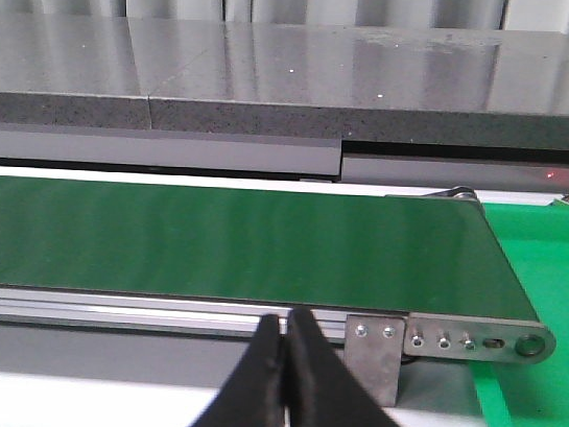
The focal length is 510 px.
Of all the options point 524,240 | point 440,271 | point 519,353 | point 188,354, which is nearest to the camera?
point 519,353

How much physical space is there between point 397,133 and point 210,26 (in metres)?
0.62

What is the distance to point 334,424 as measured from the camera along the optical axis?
0.07 m

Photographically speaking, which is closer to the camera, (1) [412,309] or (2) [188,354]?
(1) [412,309]

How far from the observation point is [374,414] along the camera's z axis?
0.241 ft

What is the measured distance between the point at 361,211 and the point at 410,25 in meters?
0.93

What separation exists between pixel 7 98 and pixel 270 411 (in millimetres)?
630

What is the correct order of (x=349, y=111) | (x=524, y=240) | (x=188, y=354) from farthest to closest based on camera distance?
(x=349, y=111) > (x=524, y=240) > (x=188, y=354)

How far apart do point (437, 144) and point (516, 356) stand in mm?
343

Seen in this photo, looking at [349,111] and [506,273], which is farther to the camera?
[349,111]

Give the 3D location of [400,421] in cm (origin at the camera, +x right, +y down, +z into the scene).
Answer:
(7.1, 12.6, 31.6)

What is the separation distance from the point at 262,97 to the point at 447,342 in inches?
15.19

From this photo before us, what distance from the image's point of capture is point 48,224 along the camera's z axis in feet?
1.23

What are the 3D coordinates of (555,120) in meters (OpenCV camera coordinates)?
(0.290, -0.099, 0.555)

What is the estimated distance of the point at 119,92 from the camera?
600mm

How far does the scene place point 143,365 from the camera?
1.157ft

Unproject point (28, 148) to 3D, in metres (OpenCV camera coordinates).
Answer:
(-0.315, -0.080, 0.636)

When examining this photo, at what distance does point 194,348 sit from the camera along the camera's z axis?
1.209 ft

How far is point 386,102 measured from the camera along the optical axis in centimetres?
58.4

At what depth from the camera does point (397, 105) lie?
577mm

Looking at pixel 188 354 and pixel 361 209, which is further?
pixel 361 209

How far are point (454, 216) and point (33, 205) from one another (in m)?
0.33

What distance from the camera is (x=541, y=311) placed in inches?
15.95
